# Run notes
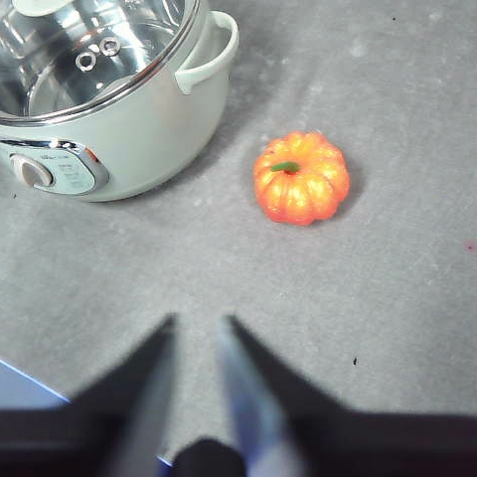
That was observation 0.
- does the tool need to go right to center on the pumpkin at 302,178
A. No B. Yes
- B
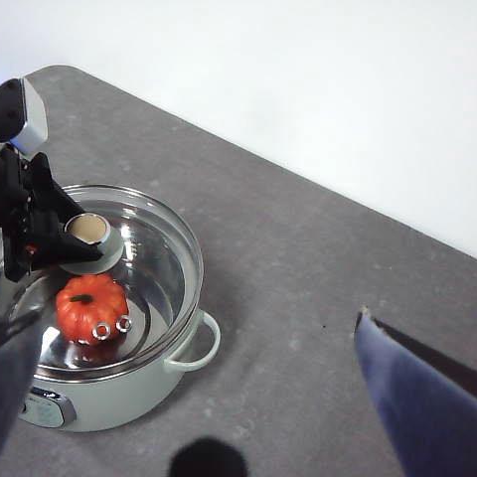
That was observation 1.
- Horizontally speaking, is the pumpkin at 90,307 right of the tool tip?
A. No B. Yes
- A
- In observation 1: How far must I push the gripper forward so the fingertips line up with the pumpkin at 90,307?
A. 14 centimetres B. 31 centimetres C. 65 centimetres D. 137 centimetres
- B
